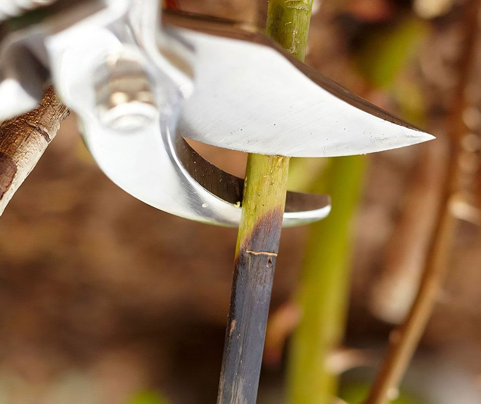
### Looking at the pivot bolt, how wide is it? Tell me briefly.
Roughly 1.4cm.

